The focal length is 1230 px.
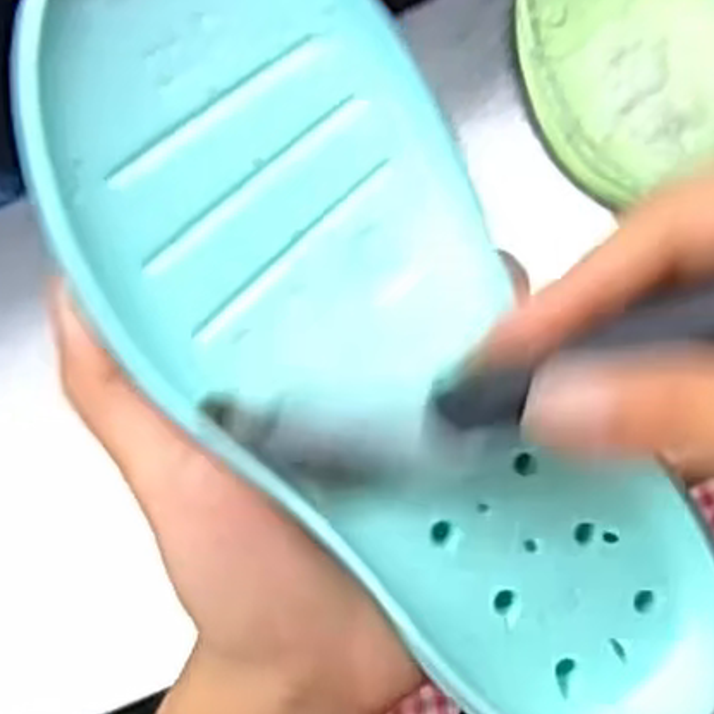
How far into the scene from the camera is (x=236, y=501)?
0.270 m

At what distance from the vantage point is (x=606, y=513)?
28.2 cm

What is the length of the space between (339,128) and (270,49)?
2.1 centimetres

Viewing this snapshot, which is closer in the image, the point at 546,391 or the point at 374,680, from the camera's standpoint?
the point at 546,391

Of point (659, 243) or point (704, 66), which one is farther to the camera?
point (704, 66)

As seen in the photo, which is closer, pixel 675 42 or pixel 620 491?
pixel 620 491

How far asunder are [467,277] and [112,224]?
0.253ft

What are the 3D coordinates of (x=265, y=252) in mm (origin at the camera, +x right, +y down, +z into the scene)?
(-19, -22, 274)

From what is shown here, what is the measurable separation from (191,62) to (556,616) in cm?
14.5

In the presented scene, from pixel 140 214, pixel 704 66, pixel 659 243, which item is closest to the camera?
pixel 659 243

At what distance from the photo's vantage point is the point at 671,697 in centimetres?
26.3

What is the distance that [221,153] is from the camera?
0.885 feet

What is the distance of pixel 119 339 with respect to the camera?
10.46 inches

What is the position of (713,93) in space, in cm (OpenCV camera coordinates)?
(15.0, -11.0, 51.9)

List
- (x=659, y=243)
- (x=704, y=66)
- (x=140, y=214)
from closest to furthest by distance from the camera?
(x=659, y=243) < (x=140, y=214) < (x=704, y=66)

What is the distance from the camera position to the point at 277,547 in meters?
0.272

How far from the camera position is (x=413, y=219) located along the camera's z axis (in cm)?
27.5

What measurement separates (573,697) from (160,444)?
11.1cm

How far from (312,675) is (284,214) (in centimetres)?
10.4

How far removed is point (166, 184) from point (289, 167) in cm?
2.7

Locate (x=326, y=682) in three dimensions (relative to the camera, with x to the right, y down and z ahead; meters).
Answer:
(-0.007, 0.075, 0.280)

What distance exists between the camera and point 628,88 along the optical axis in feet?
1.722

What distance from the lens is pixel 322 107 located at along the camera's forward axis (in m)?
0.272
